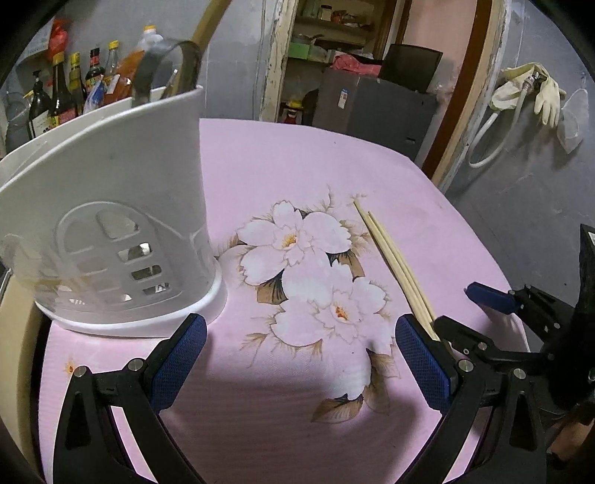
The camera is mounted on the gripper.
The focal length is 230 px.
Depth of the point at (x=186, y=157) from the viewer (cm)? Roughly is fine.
7 centimetres
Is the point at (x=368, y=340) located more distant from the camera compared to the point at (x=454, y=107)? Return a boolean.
false
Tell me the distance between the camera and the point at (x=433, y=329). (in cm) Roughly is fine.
15 centimetres
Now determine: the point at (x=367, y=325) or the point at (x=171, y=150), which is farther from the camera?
the point at (x=367, y=325)
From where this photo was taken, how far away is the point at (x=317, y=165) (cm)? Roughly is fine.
29 centimetres
